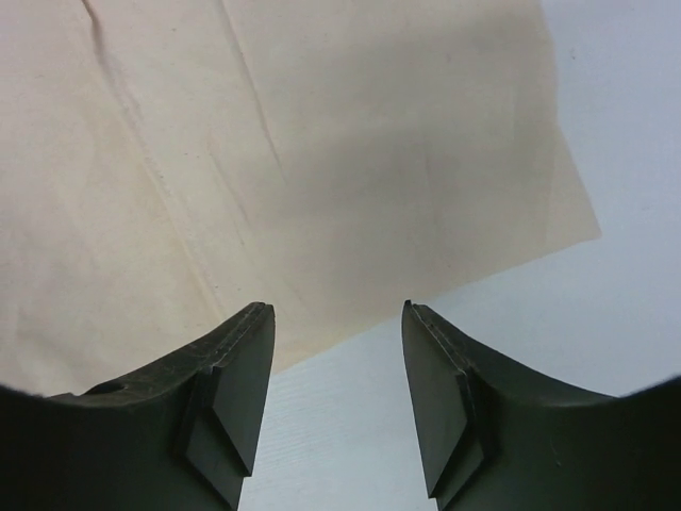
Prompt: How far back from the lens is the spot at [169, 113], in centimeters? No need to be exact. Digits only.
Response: 21

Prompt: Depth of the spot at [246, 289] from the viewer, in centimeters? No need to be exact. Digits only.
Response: 24

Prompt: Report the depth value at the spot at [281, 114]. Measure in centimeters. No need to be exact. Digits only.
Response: 21

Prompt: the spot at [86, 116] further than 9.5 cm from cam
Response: Yep.

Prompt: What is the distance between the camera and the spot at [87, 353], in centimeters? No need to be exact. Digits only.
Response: 24

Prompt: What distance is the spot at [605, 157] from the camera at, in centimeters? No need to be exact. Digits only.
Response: 23

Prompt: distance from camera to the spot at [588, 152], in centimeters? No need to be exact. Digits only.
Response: 23

